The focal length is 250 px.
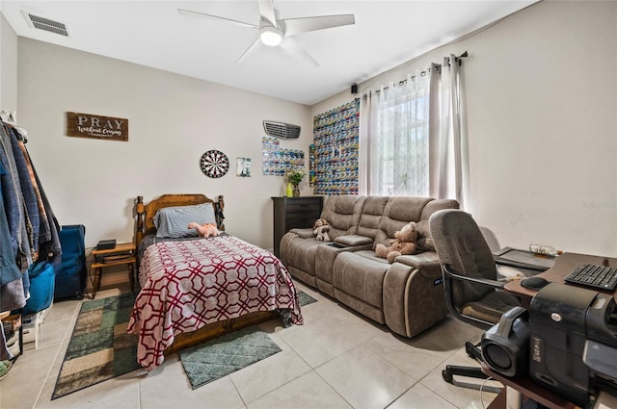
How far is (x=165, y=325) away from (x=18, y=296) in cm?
78

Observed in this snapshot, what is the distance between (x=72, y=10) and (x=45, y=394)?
10.0 ft

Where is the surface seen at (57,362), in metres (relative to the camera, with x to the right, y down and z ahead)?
(-1.78, 1.12, 1.77)

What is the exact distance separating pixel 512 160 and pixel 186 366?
3197mm

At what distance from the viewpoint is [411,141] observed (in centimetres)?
309

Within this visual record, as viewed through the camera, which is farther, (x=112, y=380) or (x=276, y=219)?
(x=276, y=219)

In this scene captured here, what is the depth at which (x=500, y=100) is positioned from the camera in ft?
7.81

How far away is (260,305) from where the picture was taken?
216 cm

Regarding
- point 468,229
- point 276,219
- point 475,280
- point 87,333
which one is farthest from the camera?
point 276,219

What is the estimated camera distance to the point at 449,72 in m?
2.69

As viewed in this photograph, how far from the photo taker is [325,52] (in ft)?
9.67

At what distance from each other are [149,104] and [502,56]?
13.4ft

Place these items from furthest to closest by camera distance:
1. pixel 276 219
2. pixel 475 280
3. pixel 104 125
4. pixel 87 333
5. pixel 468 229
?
pixel 276 219, pixel 104 125, pixel 87 333, pixel 468 229, pixel 475 280

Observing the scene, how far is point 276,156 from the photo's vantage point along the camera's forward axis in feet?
14.5

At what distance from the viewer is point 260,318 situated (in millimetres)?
2334

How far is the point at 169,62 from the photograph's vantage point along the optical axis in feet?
10.4

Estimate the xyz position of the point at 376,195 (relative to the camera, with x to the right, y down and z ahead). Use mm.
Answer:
(941, -120, 3465)

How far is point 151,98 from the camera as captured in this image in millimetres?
3361

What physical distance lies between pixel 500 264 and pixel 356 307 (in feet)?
4.12

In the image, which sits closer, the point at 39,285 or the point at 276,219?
the point at 39,285

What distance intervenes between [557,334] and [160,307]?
6.79 ft

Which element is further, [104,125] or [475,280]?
[104,125]

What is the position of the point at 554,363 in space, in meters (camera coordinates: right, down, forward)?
(0.78, 0.50, 0.79)
